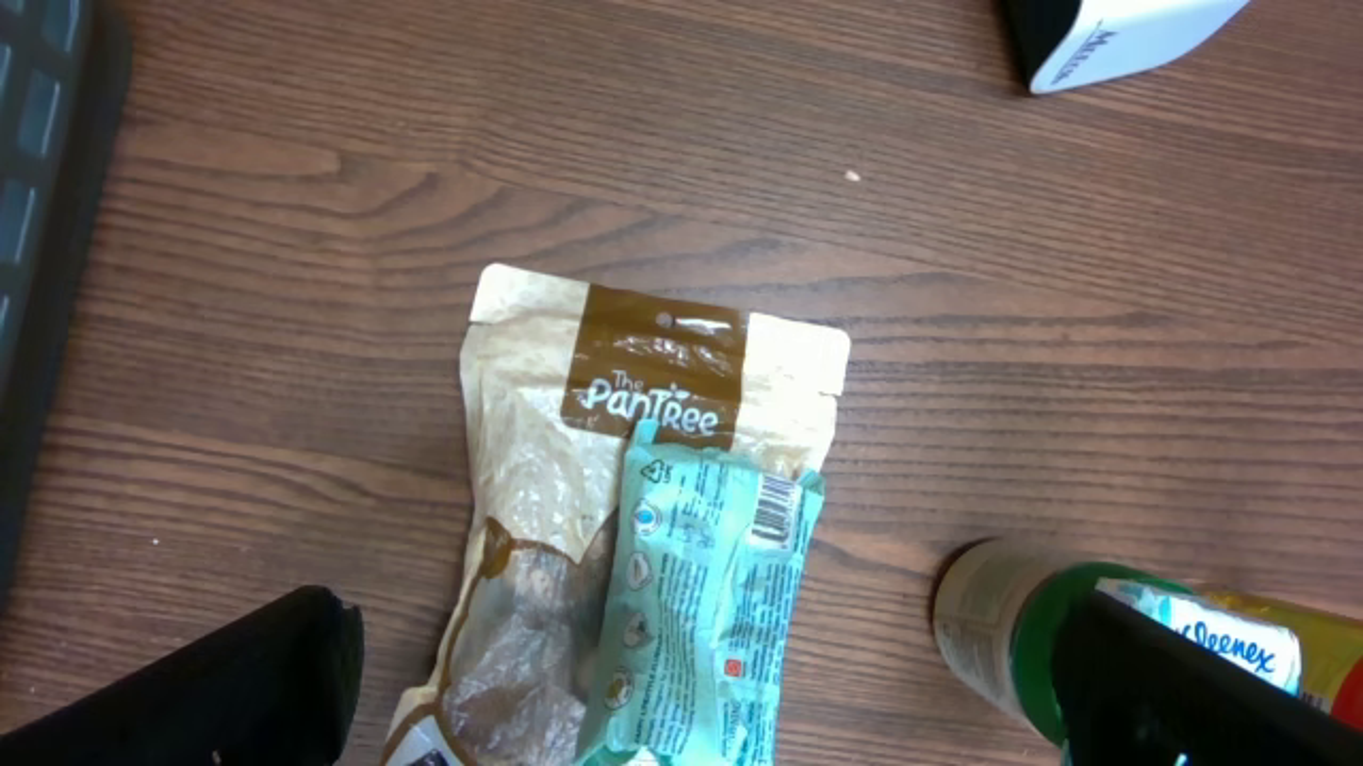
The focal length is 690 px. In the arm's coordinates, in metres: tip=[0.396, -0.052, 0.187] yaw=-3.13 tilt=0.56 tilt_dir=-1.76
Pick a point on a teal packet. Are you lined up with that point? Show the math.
Teal packet: pixel (716, 518)
Spot straight below the gripper: (625, 518)
Error right in the image ≈ 0.032 m
Error up in the image ≈ 0.001 m
Image right, in the arm's axes = (cos(yaw), sin(yaw)) = (cos(-3.13), sin(-3.13)) = (-1.000, -0.012)
Image up, in the arm's axes = (-sin(yaw), cos(yaw)) = (0.012, -1.000)
Move = error right × image right + error up × image up = 0.032 × (-1.000, -0.012) + 0.001 × (0.012, -1.000) = (-0.032, -0.001) m
Goal = tip + move = (0.396, -0.052) + (-0.032, -0.001) = (0.364, -0.053) m
Length of the move = √((-0.032)² + (-0.001)²) = 0.032 m
Lined up (within 0.02 m)? 0.032 ≥ 0.02, so no
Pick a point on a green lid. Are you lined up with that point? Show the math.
Green lid: pixel (1029, 681)
Spot straight below the gripper: (625, 518)
Error right in the image ≈ 0.128 m
Error up in the image ≈ -0.047 m
Image right, in the arm's axes = (cos(yaw), sin(yaw)) = (cos(-3.13), sin(-3.13)) = (-1.000, -0.012)
Image up, in the arm's axes = (-sin(yaw), cos(yaw)) = (0.012, -1.000)
Move = error right × image right + error up × image up = 0.128 × (-1.000, -0.012) + (-0.047) × (0.012, -1.000) = (-0.129, 0.045) m
Goal = tip + move = (0.396, -0.052) + (-0.129, 0.045) = (0.267, -0.007) m
Length of the move = √((-0.129)² + 0.045²) = 0.137 m
Lined up (within 0.02 m)? 0.137 ≥ 0.02, so no
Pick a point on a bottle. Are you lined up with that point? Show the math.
Bottle: pixel (1010, 588)
Spot straight below the gripper: (625, 518)
Error right in the image ≈ 0.137 m
Error up in the image ≈ -0.023 m
Image right, in the arm's axes = (cos(yaw), sin(yaw)) = (cos(-3.13), sin(-3.13)) = (-1.000, -0.012)
Image up, in the arm's axes = (-sin(yaw), cos(yaw)) = (0.012, -1.000)
Move = error right × image right + error up × image up = 0.137 × (-1.000, -0.012) + (-0.023) × (0.012, -1.000) = (-0.137, 0.021) m
Goal = tip + move = (0.396, -0.052) + (-0.137, 0.021) = (0.259, -0.031) m
Length of the move = √((-0.137)² + 0.021²) = 0.139 m
Lined up (within 0.02 m)? 0.139 ≥ 0.02, so no
